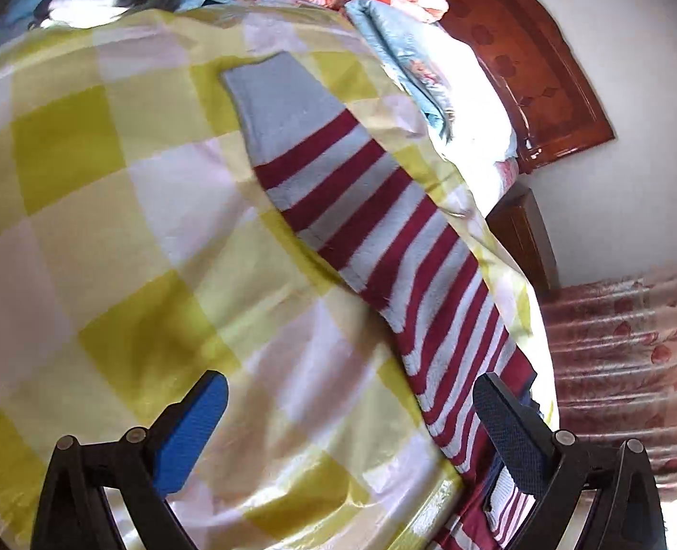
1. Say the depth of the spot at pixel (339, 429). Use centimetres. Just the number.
13.8
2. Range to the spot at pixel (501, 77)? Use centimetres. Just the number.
104.2
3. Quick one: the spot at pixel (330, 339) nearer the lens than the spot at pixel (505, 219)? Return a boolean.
true
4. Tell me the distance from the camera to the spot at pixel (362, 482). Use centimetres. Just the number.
13.4
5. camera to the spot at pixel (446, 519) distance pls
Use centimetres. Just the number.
17.3
